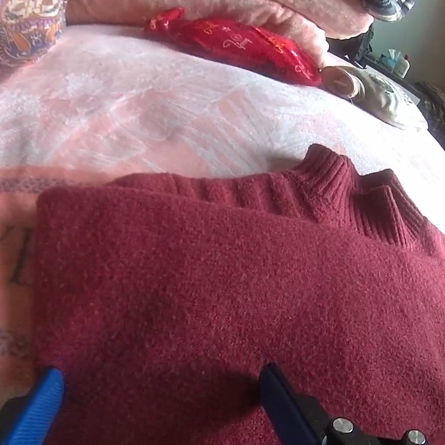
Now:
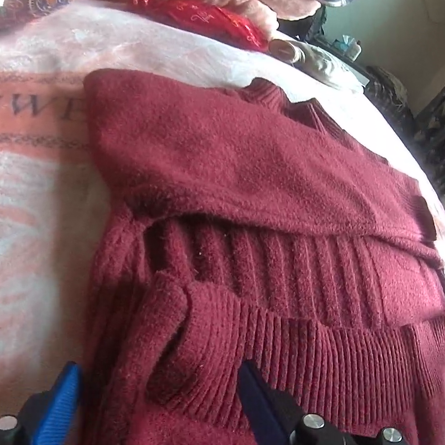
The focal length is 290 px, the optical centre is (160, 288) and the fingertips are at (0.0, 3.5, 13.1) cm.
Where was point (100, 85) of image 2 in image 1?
[47, 234]
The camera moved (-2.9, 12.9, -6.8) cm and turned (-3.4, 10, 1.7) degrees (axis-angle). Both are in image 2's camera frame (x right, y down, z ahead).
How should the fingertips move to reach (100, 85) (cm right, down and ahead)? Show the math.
Same point in image 1: (47, 234)
Lens distortion: too large to triangulate
Depth: about 18.9 cm
Right of the camera: about -4.9 cm
Down from the camera: about -16.4 cm
From the fingertips = (right, down, depth) - fingertips = (-4.9, -16.4, 18.9) - (0.0, 3.5, 13.1) = (-4.9, -19.9, 5.8) cm
Between the fingers? no
